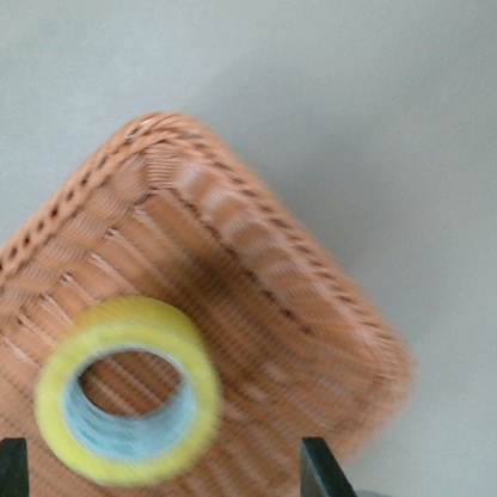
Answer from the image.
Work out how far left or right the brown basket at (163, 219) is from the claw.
11 millimeters left.

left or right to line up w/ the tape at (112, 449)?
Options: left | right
left

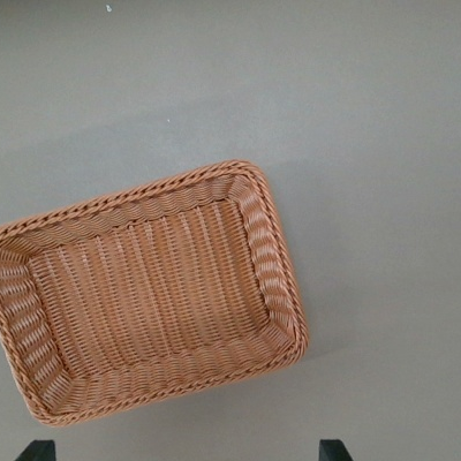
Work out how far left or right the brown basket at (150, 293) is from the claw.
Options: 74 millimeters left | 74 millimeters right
74 millimeters left

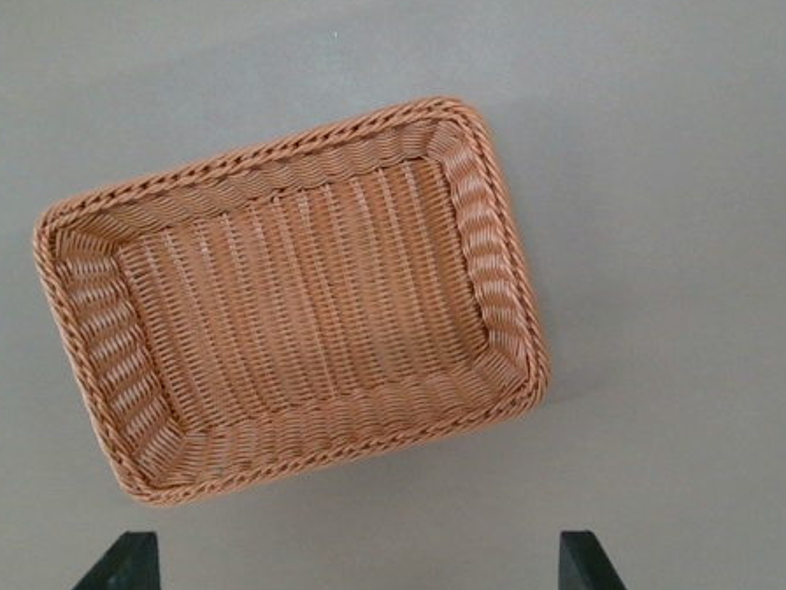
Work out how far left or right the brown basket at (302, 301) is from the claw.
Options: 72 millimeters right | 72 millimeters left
72 millimeters left

